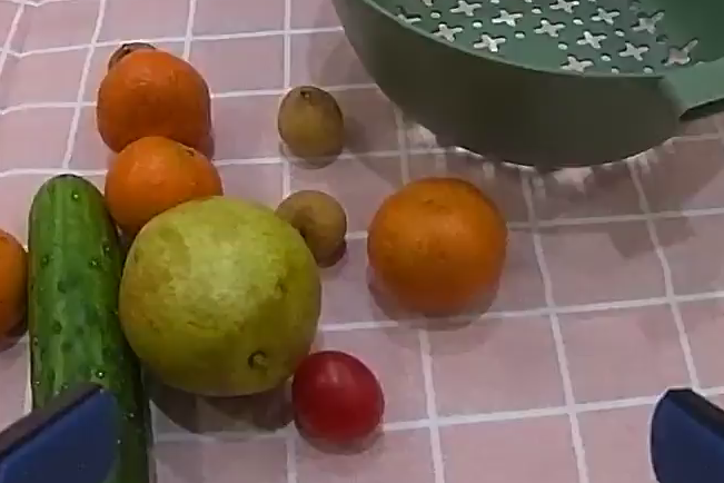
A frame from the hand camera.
Question: Seen through the front of a slide of this image, which side holds the large yellow-green pear-like fruit seen at <220, 295>, right or left?
Answer: left

Question: Which side of the image centre has room free of the cucumber, left or right?
Answer: right

Question: Putting the small red tomato seen at <337, 394> into the spot the cucumber currently occupies means moving it which way in the image, left or right?
Answer: left

Question: If a grasp were aimed at the exact centre of this view, on which side of the large yellow-green pear-like fruit seen at <220, 295> would the gripper close, right or left?
Answer: right

